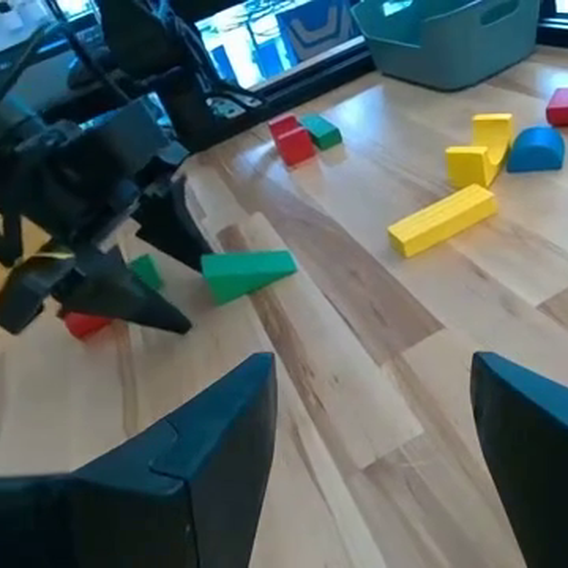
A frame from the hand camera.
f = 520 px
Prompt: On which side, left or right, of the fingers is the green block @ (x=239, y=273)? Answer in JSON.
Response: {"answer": "left"}

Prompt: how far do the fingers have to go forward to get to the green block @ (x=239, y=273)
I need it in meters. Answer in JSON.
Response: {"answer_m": 0.242}

